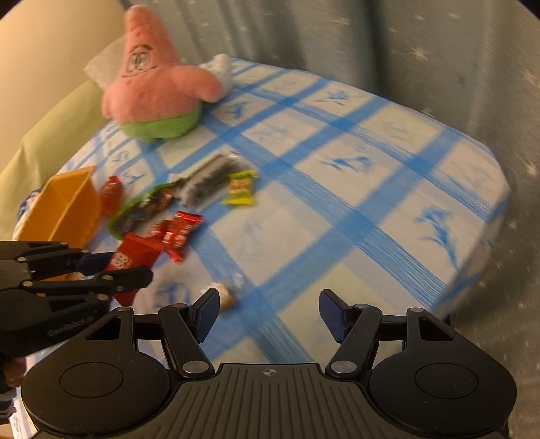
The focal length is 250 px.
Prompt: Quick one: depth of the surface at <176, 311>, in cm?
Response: Maybe 8.9 cm.

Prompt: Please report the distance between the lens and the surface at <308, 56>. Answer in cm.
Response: 37.6 cm.

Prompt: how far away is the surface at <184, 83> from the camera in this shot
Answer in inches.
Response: The camera is 11.9 in from the surface at <184, 83>.

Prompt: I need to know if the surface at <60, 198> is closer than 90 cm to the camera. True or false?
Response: true

